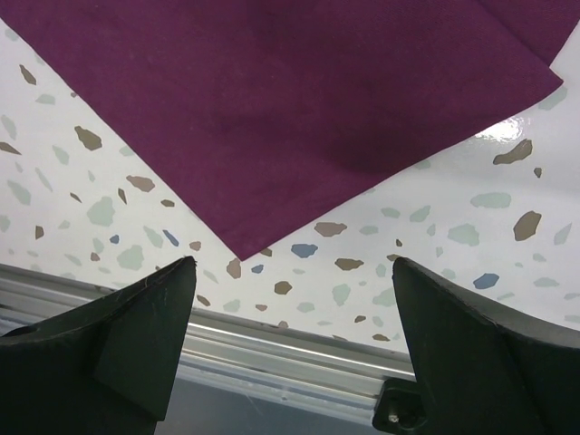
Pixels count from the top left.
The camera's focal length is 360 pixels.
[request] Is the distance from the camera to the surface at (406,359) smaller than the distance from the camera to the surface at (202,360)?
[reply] Yes
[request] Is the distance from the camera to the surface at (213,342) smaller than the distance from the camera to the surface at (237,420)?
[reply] Yes
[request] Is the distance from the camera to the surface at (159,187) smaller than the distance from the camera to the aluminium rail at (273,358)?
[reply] Yes
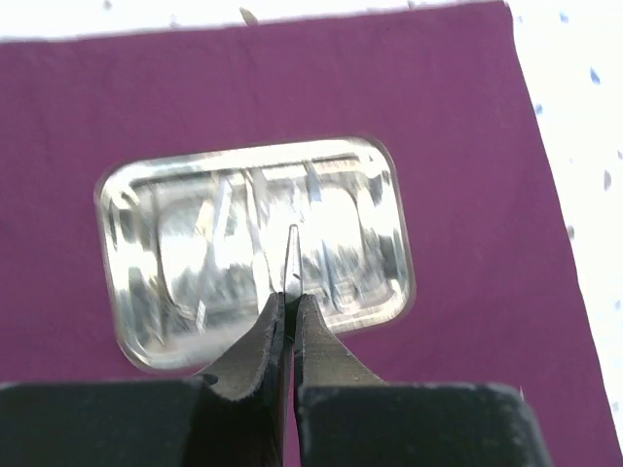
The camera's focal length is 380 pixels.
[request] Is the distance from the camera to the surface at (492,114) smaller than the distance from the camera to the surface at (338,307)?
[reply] No
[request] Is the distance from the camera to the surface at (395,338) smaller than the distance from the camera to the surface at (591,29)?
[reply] Yes
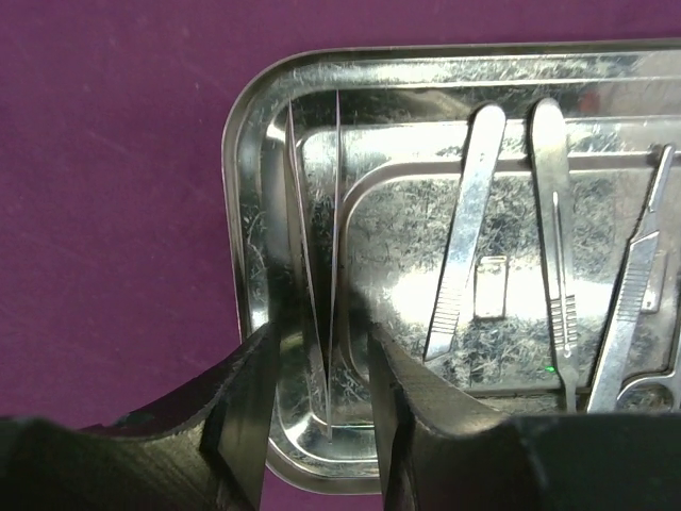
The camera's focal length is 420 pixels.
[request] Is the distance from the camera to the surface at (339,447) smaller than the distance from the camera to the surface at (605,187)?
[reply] No
